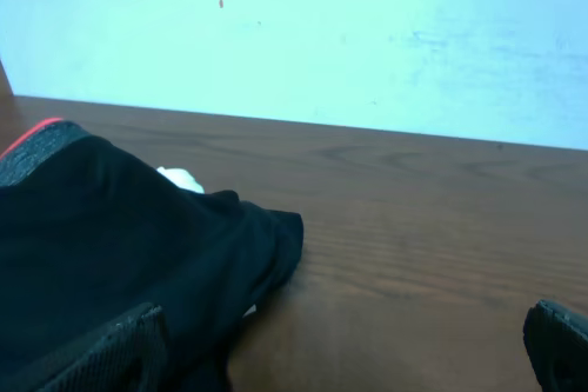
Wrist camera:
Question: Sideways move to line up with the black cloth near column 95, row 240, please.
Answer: Just about 14.1 cm to the left.

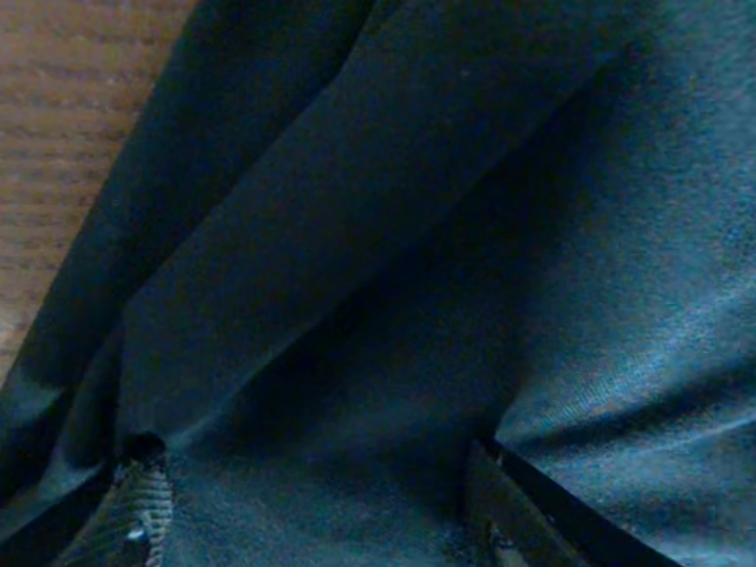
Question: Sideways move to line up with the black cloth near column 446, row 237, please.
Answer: Just about 2.3 cm to the right.

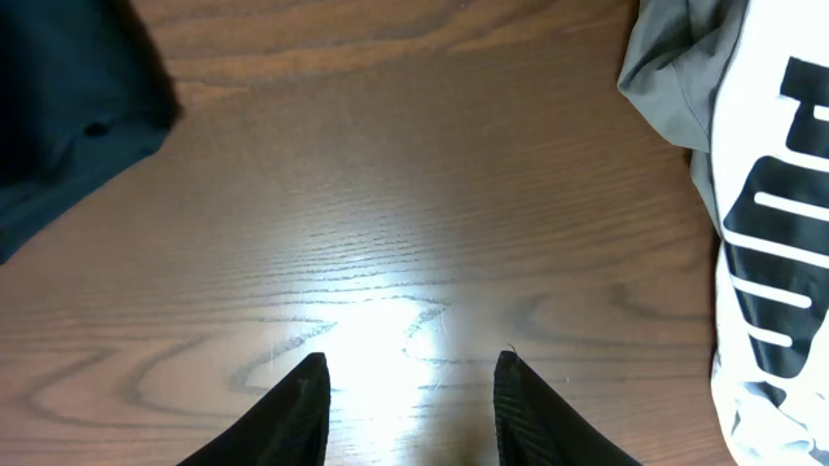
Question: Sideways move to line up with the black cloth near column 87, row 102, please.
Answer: Just about 22.2 cm to the left.

